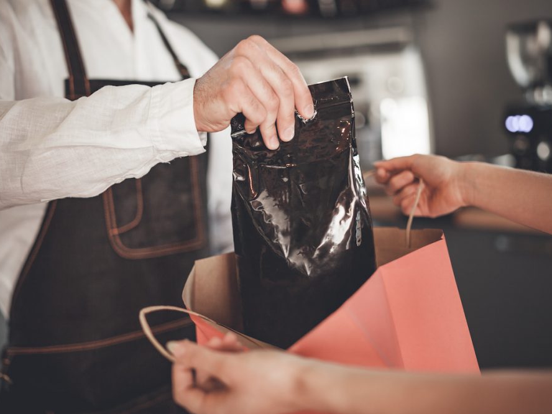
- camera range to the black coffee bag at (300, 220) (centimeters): 58.1
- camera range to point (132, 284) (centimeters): 84.4
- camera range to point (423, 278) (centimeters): 57.0
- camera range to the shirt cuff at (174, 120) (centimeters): 59.4
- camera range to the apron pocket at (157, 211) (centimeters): 87.6
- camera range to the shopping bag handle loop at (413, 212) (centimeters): 67.3
